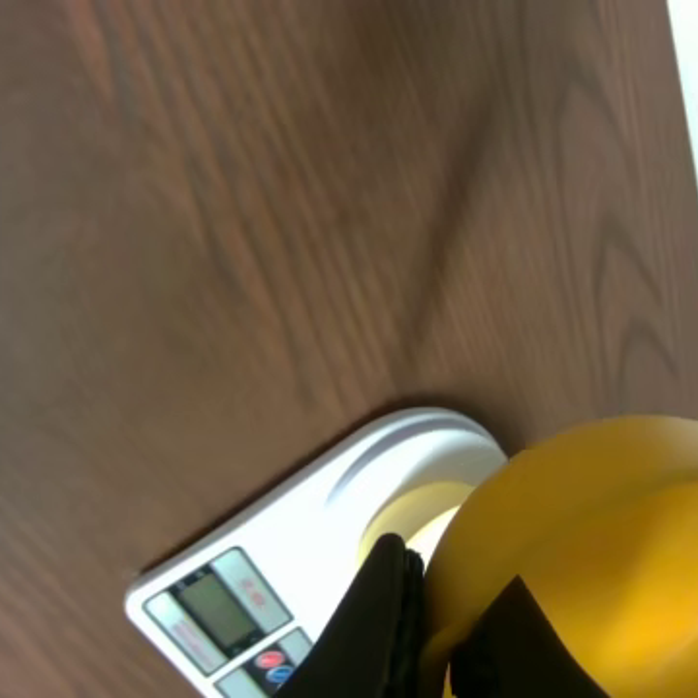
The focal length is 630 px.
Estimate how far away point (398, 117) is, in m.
0.334
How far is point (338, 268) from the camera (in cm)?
33.9
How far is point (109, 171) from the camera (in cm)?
26.7
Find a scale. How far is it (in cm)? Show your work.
Location: (231, 607)
Edges: (174, 664), (459, 415)
Size in the image = sqrt((459 - 174)^2 + (664 - 415)^2) = 378 px
Physical size: about 20.7 cm
Distance = focal length * physical size / size in the image = 630 * 20.7 / 378 = 34.5 cm
